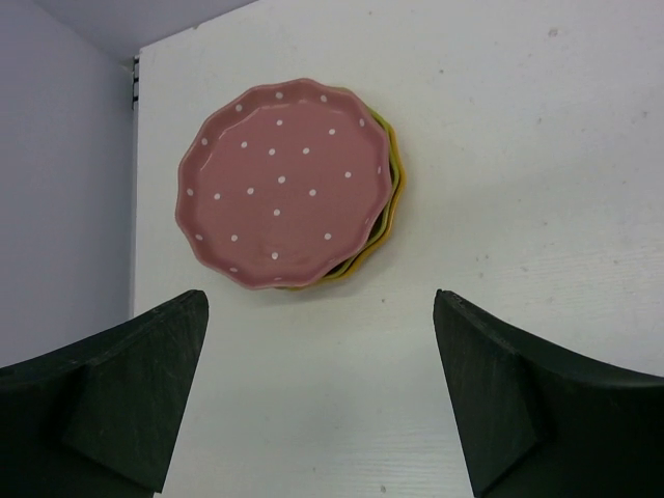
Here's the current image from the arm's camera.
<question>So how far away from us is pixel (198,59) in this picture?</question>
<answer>About 48.9cm</answer>
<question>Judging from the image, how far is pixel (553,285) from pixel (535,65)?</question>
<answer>About 19.3cm</answer>
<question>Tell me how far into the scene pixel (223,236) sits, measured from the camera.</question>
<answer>About 35.5cm</answer>
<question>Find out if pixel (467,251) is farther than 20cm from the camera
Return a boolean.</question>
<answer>True</answer>
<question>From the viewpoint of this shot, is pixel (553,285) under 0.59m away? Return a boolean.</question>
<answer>True</answer>
